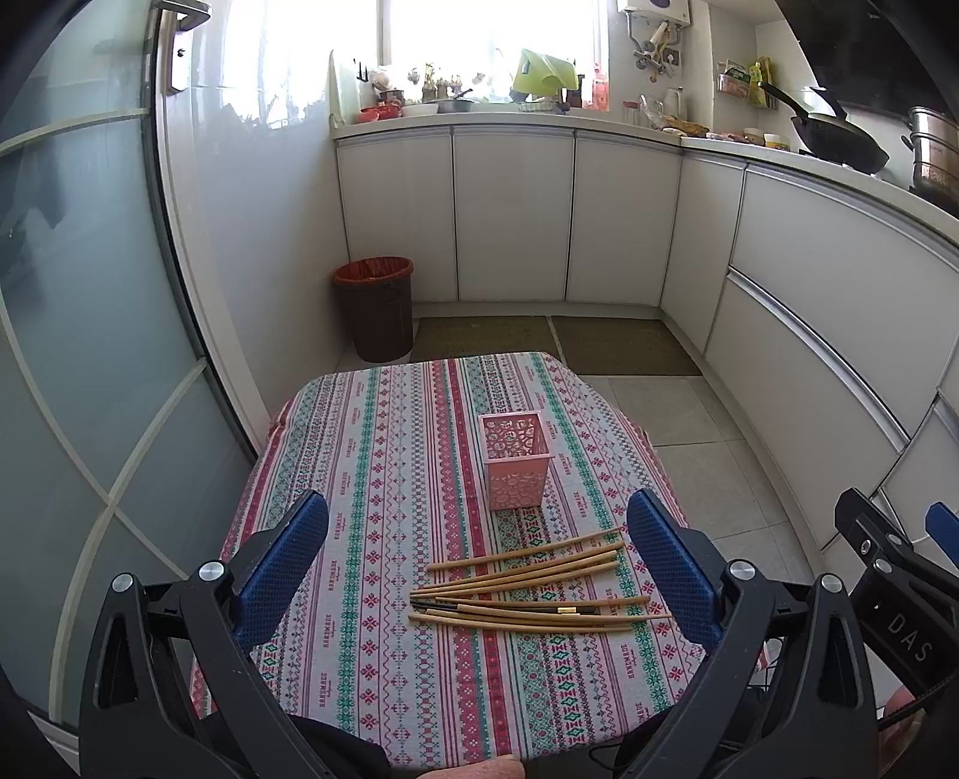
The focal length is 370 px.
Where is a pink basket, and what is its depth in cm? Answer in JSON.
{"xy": [514, 442], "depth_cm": 45.9}
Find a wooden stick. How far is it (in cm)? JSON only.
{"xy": [557, 545], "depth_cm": 39.9}
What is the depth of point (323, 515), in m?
0.106
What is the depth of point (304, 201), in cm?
84.3
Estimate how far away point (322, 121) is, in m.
0.837
